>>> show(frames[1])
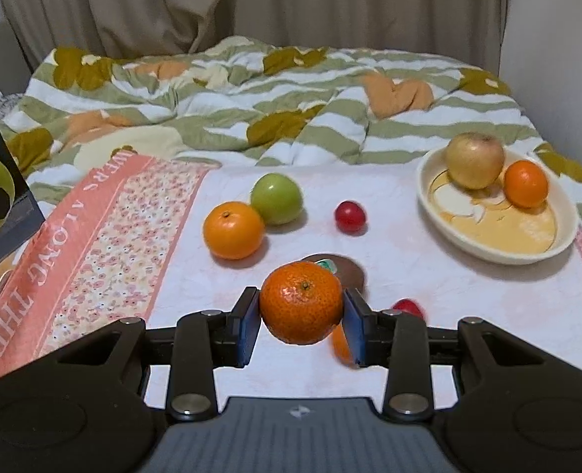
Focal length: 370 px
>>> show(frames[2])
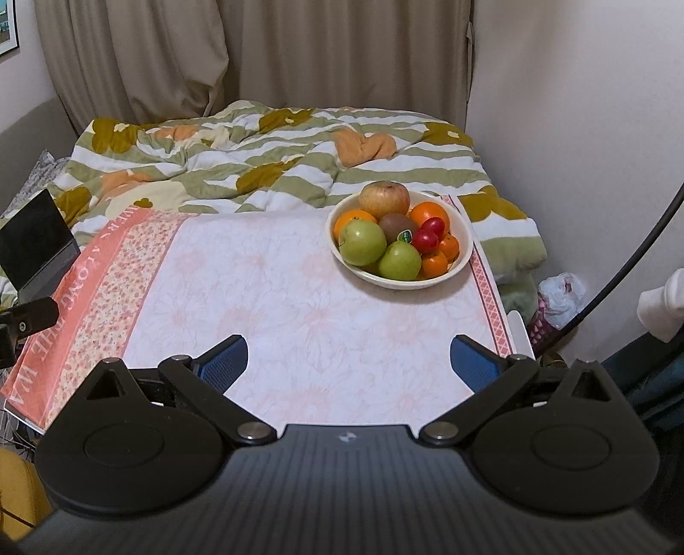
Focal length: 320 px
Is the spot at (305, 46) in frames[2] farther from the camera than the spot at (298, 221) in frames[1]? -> Yes
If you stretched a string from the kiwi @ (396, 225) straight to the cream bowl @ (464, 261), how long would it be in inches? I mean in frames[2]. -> Approximately 3.8 inches
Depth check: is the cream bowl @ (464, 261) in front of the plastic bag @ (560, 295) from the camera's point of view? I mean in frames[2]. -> Yes
